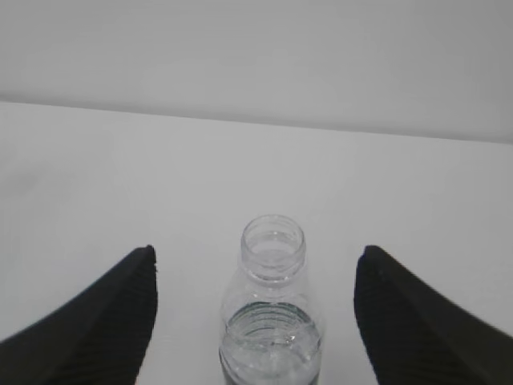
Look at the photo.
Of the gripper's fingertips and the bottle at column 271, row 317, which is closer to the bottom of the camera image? The bottle at column 271, row 317.
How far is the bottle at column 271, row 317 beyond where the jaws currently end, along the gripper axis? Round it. 2 inches.
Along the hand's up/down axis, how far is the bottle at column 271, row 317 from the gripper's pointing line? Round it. Down: 3 inches.
